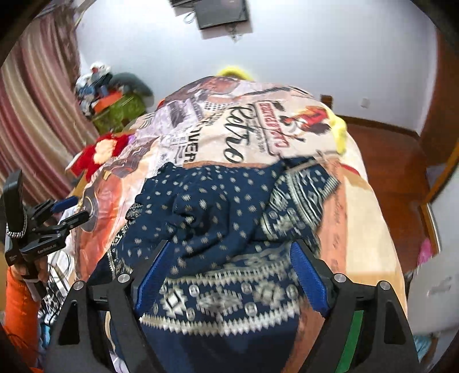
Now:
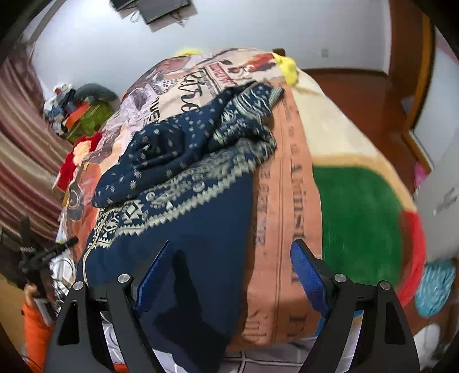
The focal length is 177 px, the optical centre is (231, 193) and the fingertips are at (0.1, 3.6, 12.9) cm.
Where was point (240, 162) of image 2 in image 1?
[293, 299]
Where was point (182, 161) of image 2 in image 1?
[228, 254]
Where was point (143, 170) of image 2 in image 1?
[187, 259]
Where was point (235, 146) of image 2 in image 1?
[283, 248]
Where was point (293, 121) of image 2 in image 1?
[339, 227]
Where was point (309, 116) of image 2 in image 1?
[354, 222]
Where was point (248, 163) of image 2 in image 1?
[299, 301]
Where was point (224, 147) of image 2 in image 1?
[271, 242]
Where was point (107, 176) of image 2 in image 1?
[136, 227]
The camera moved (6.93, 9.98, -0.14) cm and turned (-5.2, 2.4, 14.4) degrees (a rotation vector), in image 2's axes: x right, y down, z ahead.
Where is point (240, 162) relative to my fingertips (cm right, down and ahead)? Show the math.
Match in image 1: (293, 299)
Lens distortion: too large to triangulate
Estimated depth ≈ 15.7 cm
Right of the camera = (x - centre x) × depth / focal length = (240 - 231) × 15.7 / 177 = 0.8 cm
Down from the camera = (y - centre y) × depth / focal length = (162 - 193) × 15.7 / 177 = -2.7 cm
From the fingertips = (right, down, depth) - fingertips = (0.8, -2.7, 15.7) - (0.1, 3.6, 12.9) = (0.7, -6.3, 2.8) cm
Between the fingers? no
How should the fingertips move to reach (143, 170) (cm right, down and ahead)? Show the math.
Match in image 1: (187, 259)
Lens distortion: too large to triangulate
Estimated depth ≈ 20.1 cm
Right of the camera ≈ -11.0 cm
Down from the camera ≈ -2.9 cm
From the fingertips = (right, down, depth) - fingertips = (-11.0, -2.9, 20.1) - (0.1, 3.6, 12.9) = (-11.1, -6.5, 7.2) cm
Between the fingers? no
